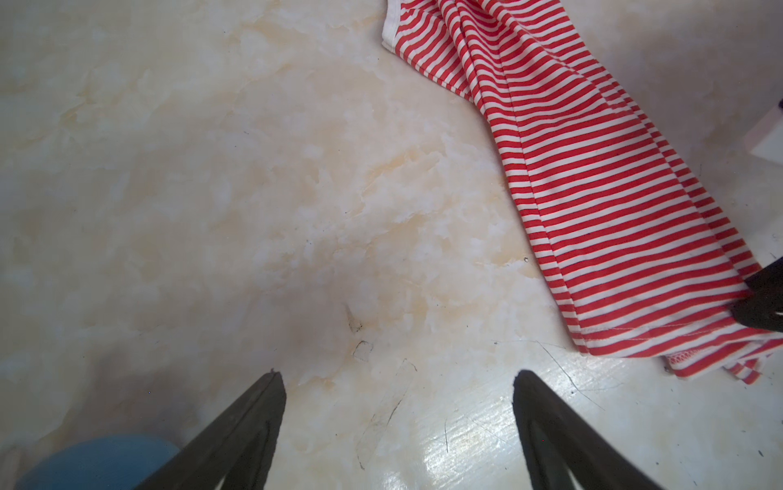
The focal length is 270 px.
Input: Find: distance between gripper tips and the striped cloth located at (645, 259). [centimetres] Number only.
Output: 22.7
